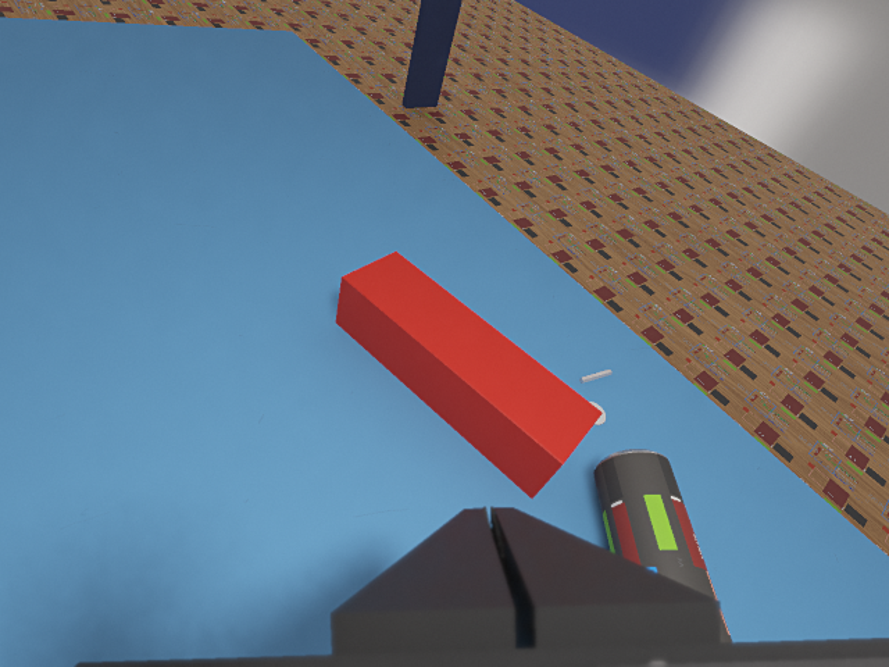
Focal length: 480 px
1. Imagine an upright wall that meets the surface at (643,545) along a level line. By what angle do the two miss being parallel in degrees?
roughly 42 degrees
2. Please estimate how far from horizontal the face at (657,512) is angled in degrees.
roughly 18 degrees
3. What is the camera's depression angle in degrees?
roughly 45 degrees
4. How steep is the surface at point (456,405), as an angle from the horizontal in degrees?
roughly 90 degrees
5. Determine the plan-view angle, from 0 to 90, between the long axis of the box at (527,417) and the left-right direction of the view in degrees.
roughly 41 degrees
